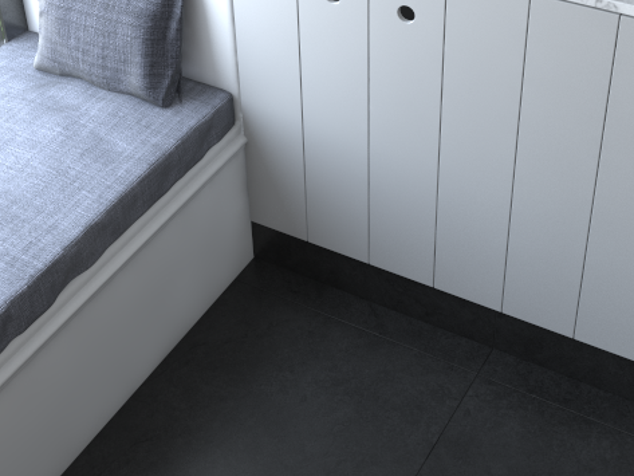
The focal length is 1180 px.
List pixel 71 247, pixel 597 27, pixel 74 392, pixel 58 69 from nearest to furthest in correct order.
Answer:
pixel 597 27
pixel 71 247
pixel 74 392
pixel 58 69

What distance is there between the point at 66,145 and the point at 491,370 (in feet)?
3.23

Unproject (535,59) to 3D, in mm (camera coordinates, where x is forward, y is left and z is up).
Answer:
(2035, -377, 308)

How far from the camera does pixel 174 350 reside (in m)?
2.57

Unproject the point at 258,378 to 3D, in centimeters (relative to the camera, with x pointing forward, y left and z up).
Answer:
(250, 12, -29)

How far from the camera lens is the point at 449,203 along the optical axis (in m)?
2.34

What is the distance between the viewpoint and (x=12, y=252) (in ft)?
6.90

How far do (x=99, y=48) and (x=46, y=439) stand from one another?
780 mm

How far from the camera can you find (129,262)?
7.50 feet

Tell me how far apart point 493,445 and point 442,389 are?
0.55ft

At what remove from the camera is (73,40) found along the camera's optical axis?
243cm

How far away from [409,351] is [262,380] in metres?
0.32

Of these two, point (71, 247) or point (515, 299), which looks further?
point (515, 299)

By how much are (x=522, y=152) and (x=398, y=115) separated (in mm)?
252

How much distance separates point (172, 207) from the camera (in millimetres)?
2361

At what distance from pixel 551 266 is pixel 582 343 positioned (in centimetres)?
20

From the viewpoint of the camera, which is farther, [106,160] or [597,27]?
[106,160]

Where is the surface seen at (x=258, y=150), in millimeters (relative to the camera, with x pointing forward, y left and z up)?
(2537, 127, 188)

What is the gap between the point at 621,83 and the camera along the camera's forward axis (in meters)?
1.98

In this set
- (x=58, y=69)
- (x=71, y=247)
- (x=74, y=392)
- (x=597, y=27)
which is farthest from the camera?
(x=58, y=69)

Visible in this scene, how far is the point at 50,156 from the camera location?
230cm

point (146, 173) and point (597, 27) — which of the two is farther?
point (146, 173)

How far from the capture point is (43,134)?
92.5 inches
